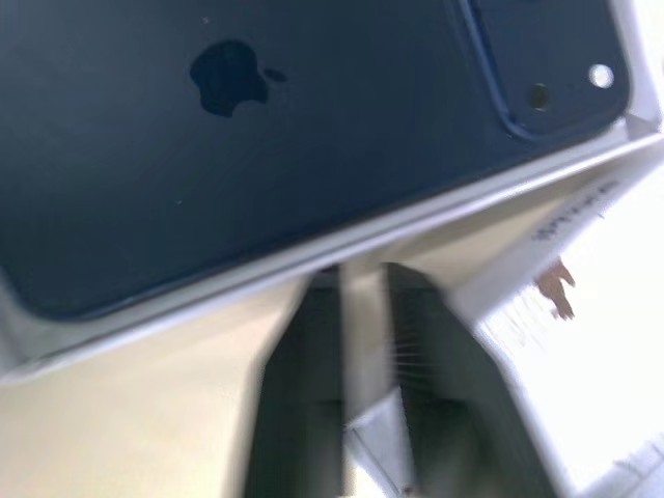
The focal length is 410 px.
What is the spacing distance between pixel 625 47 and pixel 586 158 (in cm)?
2.6

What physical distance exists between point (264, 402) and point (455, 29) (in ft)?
0.29

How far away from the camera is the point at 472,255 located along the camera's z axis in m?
0.11

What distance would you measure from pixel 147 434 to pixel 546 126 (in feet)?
0.42

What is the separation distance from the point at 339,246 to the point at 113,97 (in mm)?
57

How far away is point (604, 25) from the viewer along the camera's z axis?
95mm

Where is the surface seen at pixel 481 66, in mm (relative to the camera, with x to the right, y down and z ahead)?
(36, -42, 94)

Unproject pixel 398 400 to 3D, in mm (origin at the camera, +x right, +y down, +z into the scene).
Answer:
(13, 27, 72)

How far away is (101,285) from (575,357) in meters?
0.12

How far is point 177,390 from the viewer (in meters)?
0.11

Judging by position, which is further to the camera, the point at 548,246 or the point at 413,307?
the point at 548,246

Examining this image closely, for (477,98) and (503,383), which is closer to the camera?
(503,383)

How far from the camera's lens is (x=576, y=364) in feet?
0.34

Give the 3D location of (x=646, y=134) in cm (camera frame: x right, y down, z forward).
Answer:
(8.3, -3.0, 10.5)

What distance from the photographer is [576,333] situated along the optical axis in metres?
0.10

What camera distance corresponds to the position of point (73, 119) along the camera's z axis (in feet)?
0.28

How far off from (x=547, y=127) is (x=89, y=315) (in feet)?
0.37

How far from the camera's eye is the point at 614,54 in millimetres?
95

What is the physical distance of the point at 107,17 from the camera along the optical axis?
8.3 cm

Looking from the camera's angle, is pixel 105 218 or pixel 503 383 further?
pixel 105 218

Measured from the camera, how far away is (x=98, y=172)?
8.7 cm
